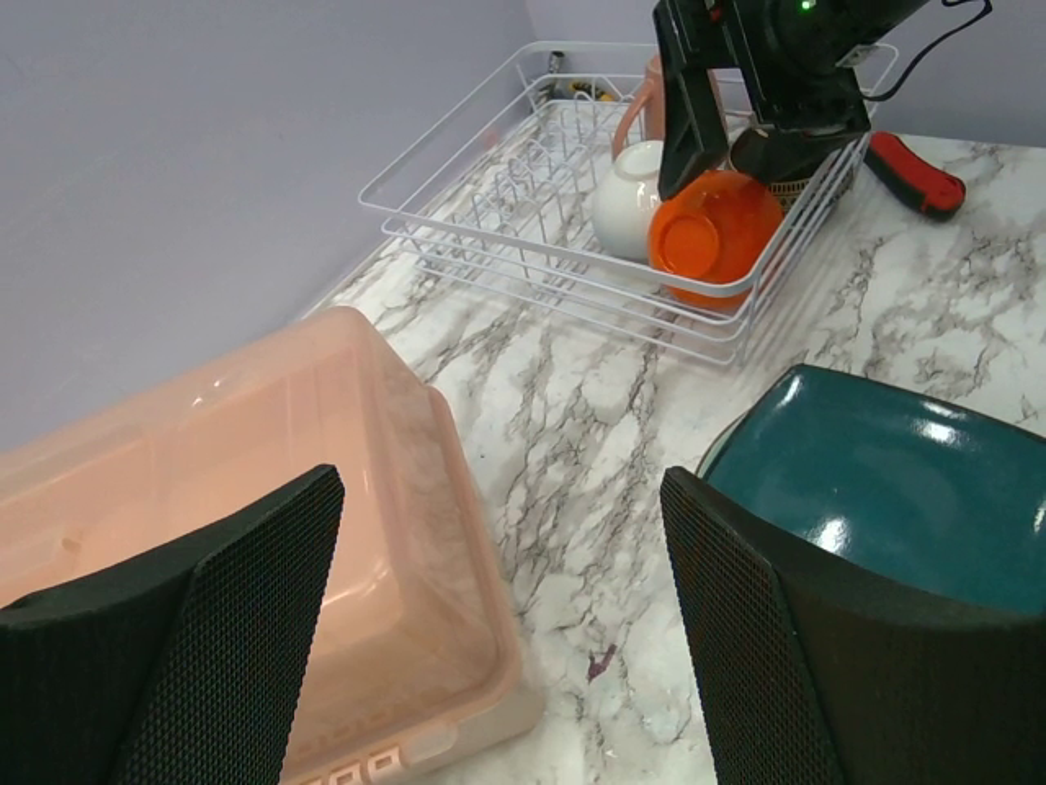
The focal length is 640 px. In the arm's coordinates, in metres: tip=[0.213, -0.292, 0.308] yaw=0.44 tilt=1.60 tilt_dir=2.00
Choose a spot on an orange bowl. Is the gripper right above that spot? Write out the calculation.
Orange bowl: at (710, 236)
Spot straight below the gripper: (670, 763)
Offset right in the picture ≈ 0.092 m
Offset up in the picture ≈ 0.319 m
Picture right, in the arm's axes = (cos(yaw), sin(yaw)) = (cos(0.44), sin(0.44)) = (0.905, 0.426)
Picture up, in the arm's axes = (-sin(yaw), cos(yaw)) = (-0.426, 0.905)
Move = offset right × picture right + offset up × picture up = 0.092 × (0.905, 0.426) + 0.319 × (-0.426, 0.905) = (-0.053, 0.328) m
New position = tip + move = (0.213, -0.292) + (-0.053, 0.328) = (0.160, 0.036) m
Distance to move = √((-0.053)² + 0.328²) = 0.332 m
Lined up (within 0.02 m)? 0.332 ≥ 0.02, so no
